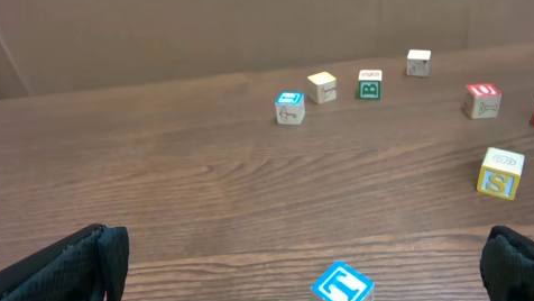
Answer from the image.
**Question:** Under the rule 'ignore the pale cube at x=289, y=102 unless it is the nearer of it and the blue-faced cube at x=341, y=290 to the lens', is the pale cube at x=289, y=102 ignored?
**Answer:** Yes.

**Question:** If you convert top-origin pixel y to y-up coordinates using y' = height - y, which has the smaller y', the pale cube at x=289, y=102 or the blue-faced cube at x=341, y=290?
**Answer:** The blue-faced cube.

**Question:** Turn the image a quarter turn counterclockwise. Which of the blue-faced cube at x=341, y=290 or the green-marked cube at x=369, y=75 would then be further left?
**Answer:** The green-marked cube.

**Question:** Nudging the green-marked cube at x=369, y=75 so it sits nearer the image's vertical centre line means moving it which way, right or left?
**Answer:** Left.

